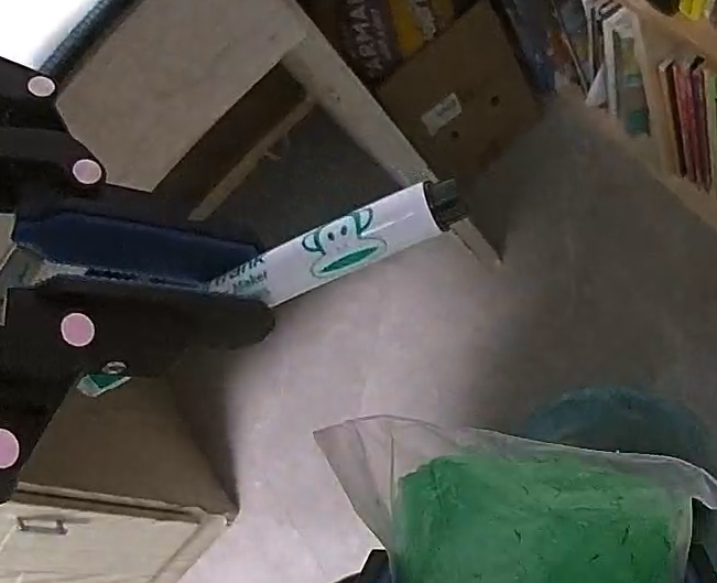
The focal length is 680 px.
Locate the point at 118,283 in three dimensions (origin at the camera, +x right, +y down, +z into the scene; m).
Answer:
(-0.050, -0.003, 0.134)

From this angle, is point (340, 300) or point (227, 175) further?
point (227, 175)

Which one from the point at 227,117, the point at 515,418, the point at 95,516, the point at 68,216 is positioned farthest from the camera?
the point at 227,117

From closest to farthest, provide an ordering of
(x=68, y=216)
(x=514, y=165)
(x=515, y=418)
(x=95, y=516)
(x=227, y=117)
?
(x=68, y=216), (x=95, y=516), (x=515, y=418), (x=514, y=165), (x=227, y=117)

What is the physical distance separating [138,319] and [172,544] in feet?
3.130

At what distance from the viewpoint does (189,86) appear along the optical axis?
1.541ft

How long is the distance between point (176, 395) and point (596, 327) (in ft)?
2.464

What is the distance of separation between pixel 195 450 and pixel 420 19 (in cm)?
76.5

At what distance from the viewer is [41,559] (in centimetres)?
78.3

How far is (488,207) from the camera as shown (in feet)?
3.387

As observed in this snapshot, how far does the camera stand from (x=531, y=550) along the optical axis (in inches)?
3.97

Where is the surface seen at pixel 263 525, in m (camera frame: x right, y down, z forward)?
(-0.164, 0.365, 1.037)

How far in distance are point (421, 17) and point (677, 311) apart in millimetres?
520

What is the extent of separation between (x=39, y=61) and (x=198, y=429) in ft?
2.992

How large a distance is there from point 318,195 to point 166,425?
470mm

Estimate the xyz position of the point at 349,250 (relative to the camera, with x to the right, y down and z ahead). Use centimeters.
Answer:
(-0.2, -0.9, 14.6)

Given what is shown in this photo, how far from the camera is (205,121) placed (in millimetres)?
498

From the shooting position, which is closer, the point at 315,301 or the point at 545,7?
the point at 545,7

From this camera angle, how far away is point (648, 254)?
0.892 m

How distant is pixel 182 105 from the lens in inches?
18.73

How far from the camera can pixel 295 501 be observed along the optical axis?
102.3cm

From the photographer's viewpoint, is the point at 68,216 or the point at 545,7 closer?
the point at 68,216

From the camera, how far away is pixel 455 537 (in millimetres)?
106
